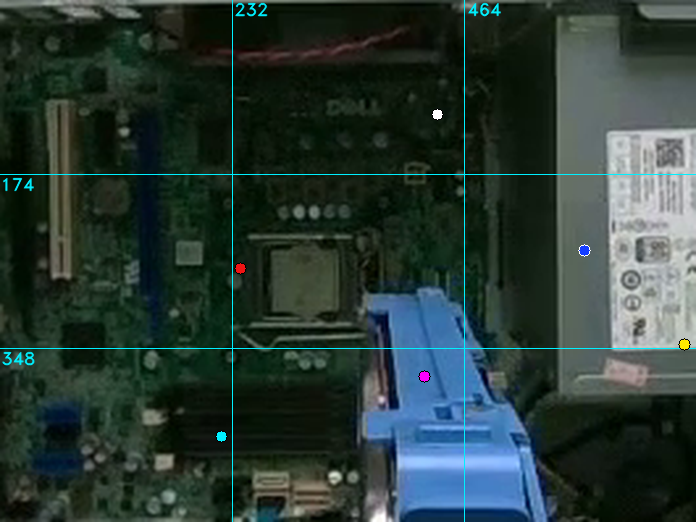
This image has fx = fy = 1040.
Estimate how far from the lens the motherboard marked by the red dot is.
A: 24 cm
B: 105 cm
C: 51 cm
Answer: C
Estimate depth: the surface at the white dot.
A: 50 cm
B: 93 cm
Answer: A
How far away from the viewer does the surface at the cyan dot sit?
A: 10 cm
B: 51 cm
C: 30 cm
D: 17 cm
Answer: B
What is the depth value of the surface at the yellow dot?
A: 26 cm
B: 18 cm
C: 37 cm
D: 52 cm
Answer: C
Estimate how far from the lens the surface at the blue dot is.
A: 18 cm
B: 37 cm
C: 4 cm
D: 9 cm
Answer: B
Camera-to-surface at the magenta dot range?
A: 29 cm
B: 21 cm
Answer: B
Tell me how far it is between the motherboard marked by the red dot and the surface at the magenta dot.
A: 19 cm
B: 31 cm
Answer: B
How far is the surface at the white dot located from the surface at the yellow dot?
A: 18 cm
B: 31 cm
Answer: A
